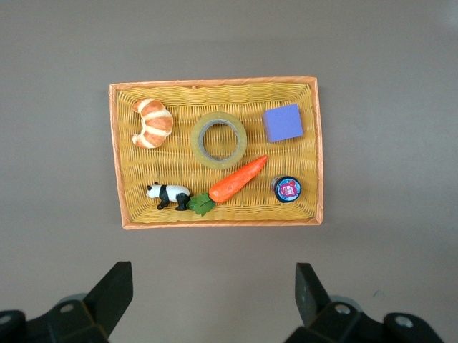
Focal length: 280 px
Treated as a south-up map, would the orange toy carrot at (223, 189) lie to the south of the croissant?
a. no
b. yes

a. no

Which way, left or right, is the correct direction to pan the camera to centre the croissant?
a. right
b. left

b. left

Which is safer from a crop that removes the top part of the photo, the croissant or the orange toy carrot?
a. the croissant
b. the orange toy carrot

b. the orange toy carrot

